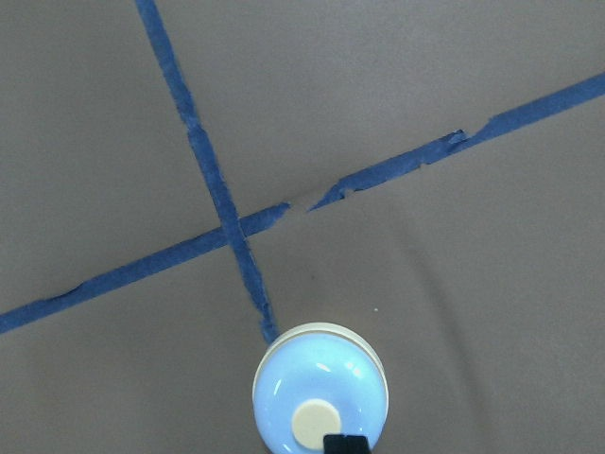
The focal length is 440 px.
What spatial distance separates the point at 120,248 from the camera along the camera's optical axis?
9.11 inches

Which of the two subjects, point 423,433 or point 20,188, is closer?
point 423,433

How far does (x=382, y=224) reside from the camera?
218 millimetres

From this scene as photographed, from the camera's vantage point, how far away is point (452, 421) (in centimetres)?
21.2

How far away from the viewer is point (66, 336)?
23.3 centimetres

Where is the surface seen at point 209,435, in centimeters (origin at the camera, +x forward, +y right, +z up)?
(22.3, -4.8, -10.7)

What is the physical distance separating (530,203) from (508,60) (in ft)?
0.235

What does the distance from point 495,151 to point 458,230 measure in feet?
0.139

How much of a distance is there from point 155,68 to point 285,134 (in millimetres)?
79

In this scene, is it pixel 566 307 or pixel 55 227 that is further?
pixel 55 227

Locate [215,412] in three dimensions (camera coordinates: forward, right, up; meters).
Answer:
(0.223, -0.045, -0.096)

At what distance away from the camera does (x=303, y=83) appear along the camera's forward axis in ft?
0.737

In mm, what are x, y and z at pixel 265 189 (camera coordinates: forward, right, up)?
(225, -20, 18)

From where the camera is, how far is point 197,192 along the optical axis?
22.8 cm

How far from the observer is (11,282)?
237mm

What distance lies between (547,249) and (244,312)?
152 mm

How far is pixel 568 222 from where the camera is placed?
0.210m

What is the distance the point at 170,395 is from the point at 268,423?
0.069m

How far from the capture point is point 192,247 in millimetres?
228

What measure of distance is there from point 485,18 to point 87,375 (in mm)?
274
